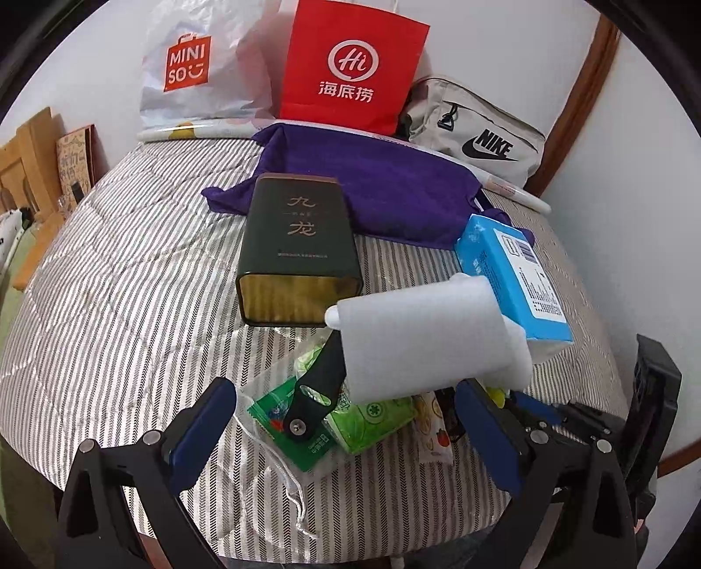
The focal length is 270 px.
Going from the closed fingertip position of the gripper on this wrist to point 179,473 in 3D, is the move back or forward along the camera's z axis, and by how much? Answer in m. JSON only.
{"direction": "back", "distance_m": 0.073}

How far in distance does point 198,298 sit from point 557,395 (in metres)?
0.381

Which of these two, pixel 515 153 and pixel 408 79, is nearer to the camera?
pixel 408 79

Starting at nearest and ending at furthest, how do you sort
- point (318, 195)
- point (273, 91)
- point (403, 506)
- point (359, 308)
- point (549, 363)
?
point (359, 308), point (403, 506), point (318, 195), point (549, 363), point (273, 91)

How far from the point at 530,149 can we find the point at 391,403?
2.067 feet

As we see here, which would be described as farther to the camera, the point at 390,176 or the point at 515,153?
the point at 515,153

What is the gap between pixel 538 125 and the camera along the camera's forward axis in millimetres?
410

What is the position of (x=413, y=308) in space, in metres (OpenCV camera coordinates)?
(0.031, 0.002, 0.121)

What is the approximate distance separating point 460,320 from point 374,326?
4.0 centimetres

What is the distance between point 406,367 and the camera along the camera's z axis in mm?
114

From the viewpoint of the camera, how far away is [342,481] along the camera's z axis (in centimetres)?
14.9

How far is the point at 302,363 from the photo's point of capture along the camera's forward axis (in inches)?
6.53

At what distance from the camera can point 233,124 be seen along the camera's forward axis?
0.339 m

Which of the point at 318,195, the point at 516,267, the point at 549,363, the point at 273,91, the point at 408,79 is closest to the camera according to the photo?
the point at 318,195

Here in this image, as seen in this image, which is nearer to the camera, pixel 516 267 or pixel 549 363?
pixel 516 267

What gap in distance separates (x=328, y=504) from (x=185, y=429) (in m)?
0.120

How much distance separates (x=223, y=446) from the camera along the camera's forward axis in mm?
144

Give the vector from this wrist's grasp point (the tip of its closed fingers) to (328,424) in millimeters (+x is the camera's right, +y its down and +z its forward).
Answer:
(-10, 38, 21)

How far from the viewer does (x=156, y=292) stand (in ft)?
0.627

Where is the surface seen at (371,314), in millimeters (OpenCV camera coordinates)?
(12, 5, 123)

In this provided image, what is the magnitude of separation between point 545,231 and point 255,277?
0.610 m

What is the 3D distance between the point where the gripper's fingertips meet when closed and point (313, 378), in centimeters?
3.5

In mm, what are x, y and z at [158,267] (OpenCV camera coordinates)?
(-176, -35, 206)

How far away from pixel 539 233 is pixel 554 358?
0.322 m

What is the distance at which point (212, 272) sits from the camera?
0.217 meters

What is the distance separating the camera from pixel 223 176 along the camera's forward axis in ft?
0.980

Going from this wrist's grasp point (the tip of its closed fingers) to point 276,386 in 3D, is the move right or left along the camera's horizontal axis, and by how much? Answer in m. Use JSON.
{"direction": "left", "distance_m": 0.048}
